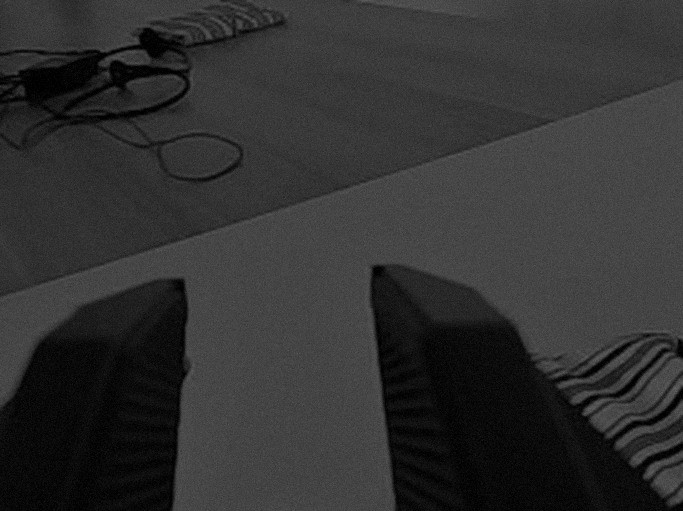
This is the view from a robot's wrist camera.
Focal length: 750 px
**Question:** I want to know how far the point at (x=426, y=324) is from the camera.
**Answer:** It's about 78 millimeters away.

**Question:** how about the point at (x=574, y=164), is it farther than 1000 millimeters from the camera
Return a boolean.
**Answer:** False

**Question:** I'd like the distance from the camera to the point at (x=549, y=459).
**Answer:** I'd estimate 67 millimeters.

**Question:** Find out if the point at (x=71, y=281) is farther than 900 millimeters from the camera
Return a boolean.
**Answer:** False

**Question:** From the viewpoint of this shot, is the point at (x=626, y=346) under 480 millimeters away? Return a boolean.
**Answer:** True

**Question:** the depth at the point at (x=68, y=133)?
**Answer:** I'd say 782 millimeters.

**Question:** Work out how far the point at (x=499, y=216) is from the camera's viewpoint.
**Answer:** 508 millimeters from the camera.

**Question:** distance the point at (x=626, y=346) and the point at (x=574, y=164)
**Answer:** About 244 millimeters.

